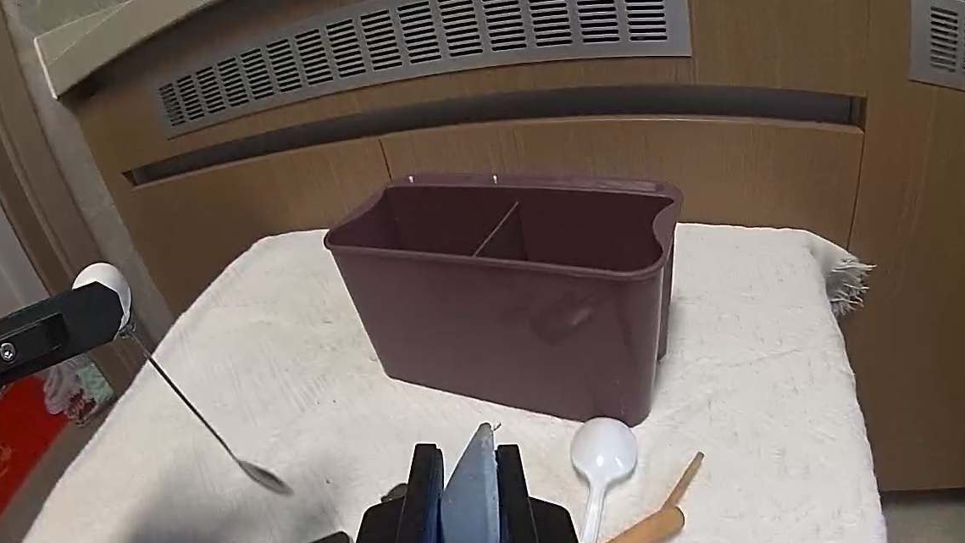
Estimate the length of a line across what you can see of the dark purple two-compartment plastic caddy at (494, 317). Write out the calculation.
True size ≈ 13.3 cm
Endpoints: (488, 401), (506, 175)
Apparent size = √((506 - 488)² + (401 - 175)²) = 227 px
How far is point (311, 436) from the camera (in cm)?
31.4
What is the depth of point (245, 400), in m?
0.355
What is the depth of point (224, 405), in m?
0.354
